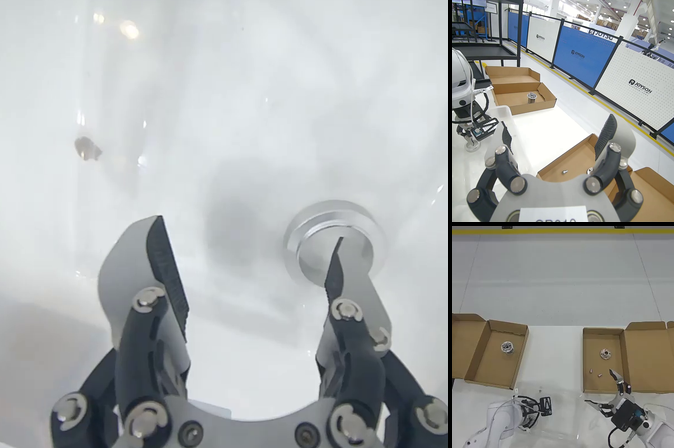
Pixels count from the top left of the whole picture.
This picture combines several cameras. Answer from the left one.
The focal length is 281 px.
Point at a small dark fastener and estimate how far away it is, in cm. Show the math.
Pixel: (87, 148)
Opposite edges: (76, 138), (97, 159)
Size in the image = √((97 - 76)² + (159 - 138)²) = 30 px
Real size ≈ 1.4 cm
Distance from the camera = focal length × real size / size in the image = 281 × 1.4 / 30 = 13.1 cm
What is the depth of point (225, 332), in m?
0.186
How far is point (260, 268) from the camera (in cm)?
15.9
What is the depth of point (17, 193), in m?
0.148
